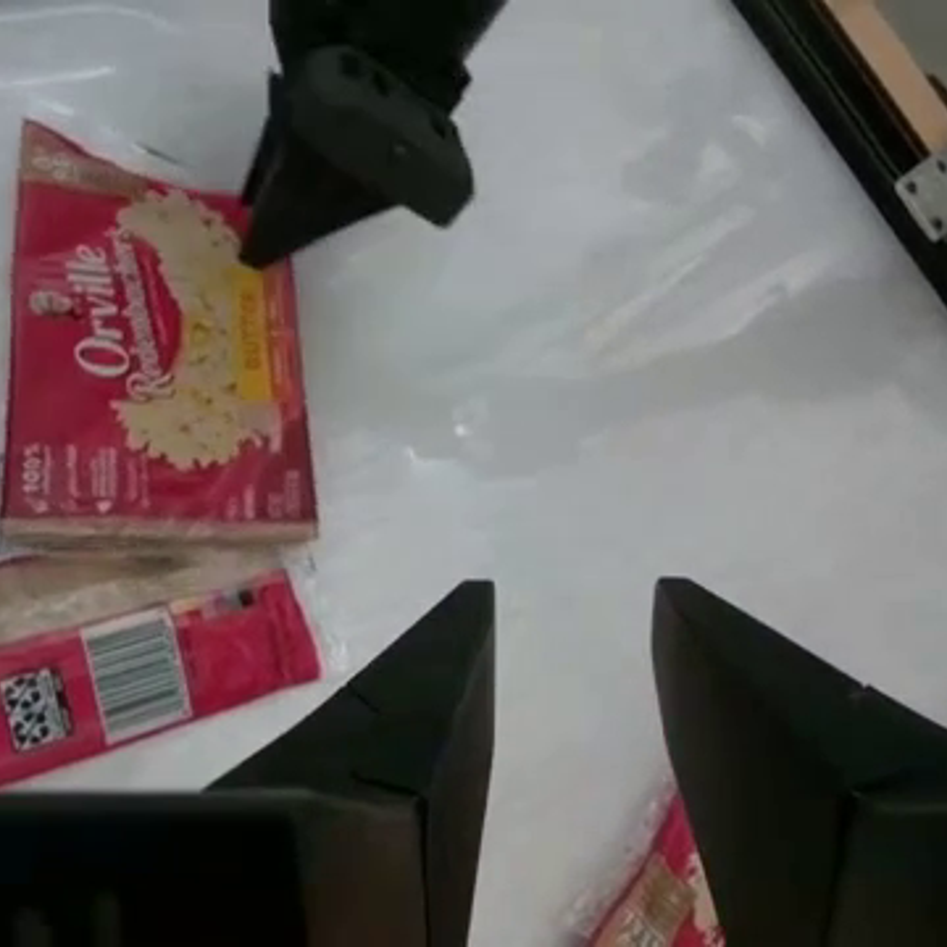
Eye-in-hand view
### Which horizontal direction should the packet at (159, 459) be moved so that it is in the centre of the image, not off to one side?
Right.

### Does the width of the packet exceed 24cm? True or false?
False.

